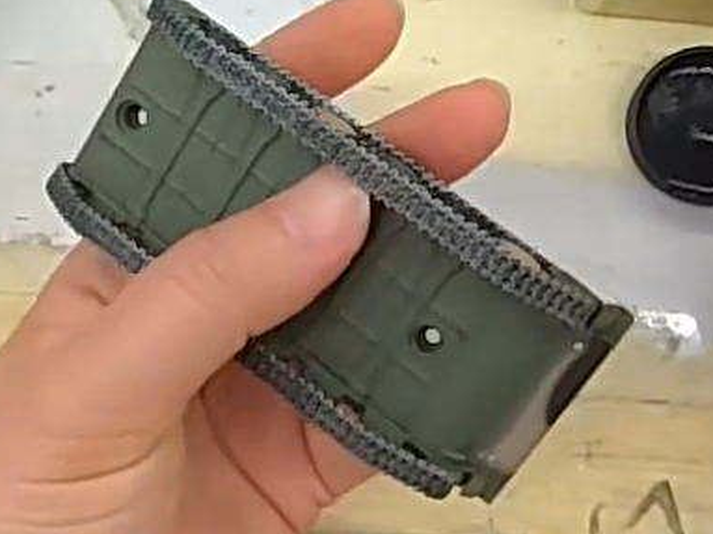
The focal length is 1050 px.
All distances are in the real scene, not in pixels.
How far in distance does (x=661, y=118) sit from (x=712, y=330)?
0.051m

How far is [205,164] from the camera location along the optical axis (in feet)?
0.598

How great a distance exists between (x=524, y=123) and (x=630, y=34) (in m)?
0.034

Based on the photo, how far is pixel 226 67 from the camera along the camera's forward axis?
0.171 metres

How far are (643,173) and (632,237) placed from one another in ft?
0.049

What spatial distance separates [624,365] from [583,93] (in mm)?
64

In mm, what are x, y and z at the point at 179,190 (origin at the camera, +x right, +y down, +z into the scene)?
(-32, -14, 185)

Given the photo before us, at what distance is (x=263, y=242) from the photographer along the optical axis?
6.46 inches

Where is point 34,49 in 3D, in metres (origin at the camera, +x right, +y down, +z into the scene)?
(-0.077, -0.052, 0.243)

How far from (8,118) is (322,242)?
11.2 centimetres

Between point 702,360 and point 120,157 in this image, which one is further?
point 702,360

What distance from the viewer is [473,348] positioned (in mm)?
174

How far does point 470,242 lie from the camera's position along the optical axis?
16.4cm

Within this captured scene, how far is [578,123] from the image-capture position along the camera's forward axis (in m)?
0.247

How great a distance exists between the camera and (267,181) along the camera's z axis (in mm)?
180

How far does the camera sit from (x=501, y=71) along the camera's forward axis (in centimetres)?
24.8

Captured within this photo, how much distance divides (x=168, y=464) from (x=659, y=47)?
15.4 centimetres

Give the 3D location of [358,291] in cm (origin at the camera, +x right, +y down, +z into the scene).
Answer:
(0.0, 0.4, 17.8)

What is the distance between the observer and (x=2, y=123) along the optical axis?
242 mm
